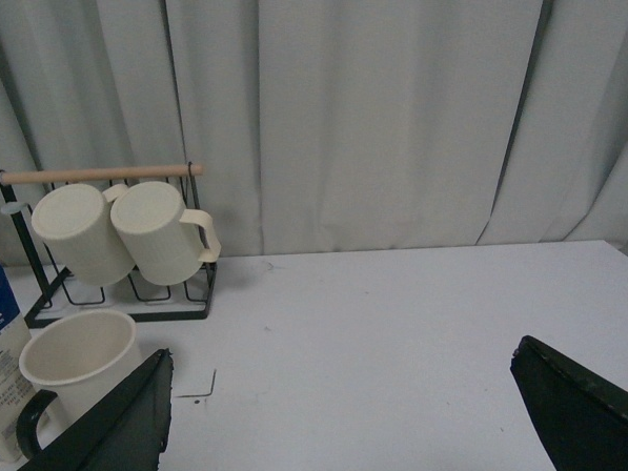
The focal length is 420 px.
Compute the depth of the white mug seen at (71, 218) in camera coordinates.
Approximately 421 mm.
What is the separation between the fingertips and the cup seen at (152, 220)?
Something like 360 mm.
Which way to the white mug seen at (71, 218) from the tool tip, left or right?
Should be left.
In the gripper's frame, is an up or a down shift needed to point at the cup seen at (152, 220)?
To aim directly at the cup seen at (152, 220), the end effector must shift, in its own frame, down.
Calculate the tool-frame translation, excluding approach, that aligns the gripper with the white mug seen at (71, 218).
Move the gripper 233 mm to the left and 107 mm down.
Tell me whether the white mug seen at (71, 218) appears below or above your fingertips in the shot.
The white mug seen at (71, 218) appears above the fingertips in the shot.
